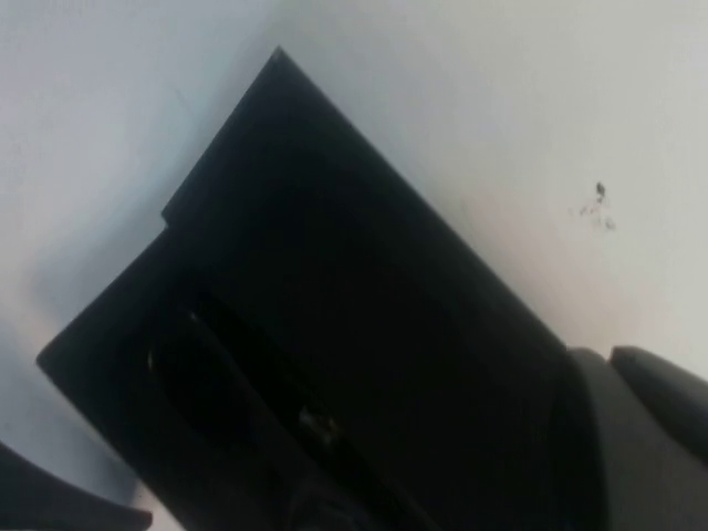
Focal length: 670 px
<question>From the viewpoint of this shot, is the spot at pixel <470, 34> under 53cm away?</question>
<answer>Yes.</answer>
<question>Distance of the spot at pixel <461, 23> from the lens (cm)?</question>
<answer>The camera is 26.9cm from the spot at pixel <461, 23>.</answer>
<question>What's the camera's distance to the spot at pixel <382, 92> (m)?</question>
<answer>0.272m.</answer>
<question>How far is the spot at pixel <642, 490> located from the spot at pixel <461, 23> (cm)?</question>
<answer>About 23.2cm, straight-line.</answer>
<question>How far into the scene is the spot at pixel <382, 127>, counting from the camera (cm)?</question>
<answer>About 27.0cm from the camera.</answer>
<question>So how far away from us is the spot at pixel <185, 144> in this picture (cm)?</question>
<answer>The depth is 28.7cm.</answer>
